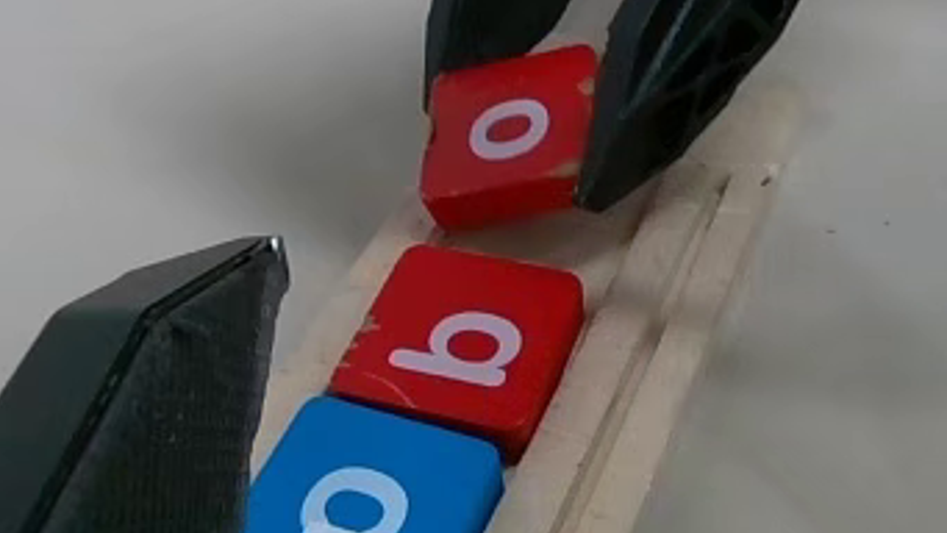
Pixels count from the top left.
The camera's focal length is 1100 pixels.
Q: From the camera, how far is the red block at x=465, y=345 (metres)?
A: Somewhere near 0.162 m.
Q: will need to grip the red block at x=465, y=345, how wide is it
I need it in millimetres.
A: roughly 31 mm
